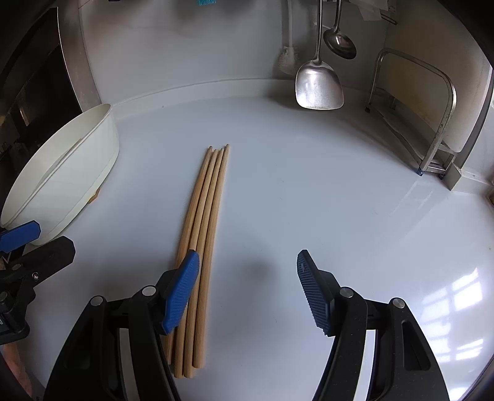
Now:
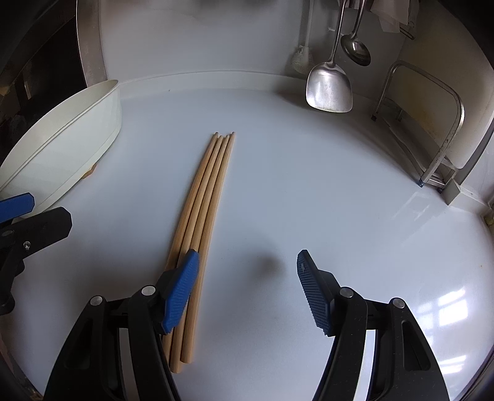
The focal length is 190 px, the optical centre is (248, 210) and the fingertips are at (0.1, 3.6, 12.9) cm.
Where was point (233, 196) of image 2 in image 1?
[232, 206]
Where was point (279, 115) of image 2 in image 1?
[272, 120]
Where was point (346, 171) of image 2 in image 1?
[342, 170]
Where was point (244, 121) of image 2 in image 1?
[238, 130]
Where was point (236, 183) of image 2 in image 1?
[233, 193]
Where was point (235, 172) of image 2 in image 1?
[232, 183]
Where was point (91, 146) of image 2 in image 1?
[93, 172]
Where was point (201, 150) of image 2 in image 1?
[198, 165]
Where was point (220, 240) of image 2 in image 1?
[222, 248]
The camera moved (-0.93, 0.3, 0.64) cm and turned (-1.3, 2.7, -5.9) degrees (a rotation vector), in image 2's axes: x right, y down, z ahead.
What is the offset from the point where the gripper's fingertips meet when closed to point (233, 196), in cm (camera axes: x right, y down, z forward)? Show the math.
Match in image 1: (232, 206)
Lens distortion: small
Corrected for the turn = (232, 206) rotated by (1.3, -2.7, 5.9) degrees = (224, 200)
Shift in x = 224 - 233 = -9 px, too small to triangulate
Depth ≈ 16.6 cm
Right of the camera = (x - centre x) * depth / focal length = (233 - 248) * 16.6 / 190 = -1.3 cm
Down from the camera = (y - centre y) * depth / focal length = (196 - 210) * 16.6 / 190 = -1.2 cm
From the fingertips = (right, down, depth) - fingertips = (-1.3, -1.2, 16.6) - (0.1, 3.6, 12.9) = (-1.4, -4.8, 3.7) cm
Between the fingers? no
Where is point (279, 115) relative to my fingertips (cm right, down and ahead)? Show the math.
Match in image 1: (272, 120)
Lens distortion: too large to triangulate
Depth ≈ 27.1 cm
Right of the camera ≈ 5.0 cm
Down from the camera ≈ -15.1 cm
From the fingertips = (right, down, depth) - fingertips = (5.0, -15.1, 27.1) - (0.1, 3.6, 12.9) = (4.9, -18.7, 14.2) cm
Between the fingers? no
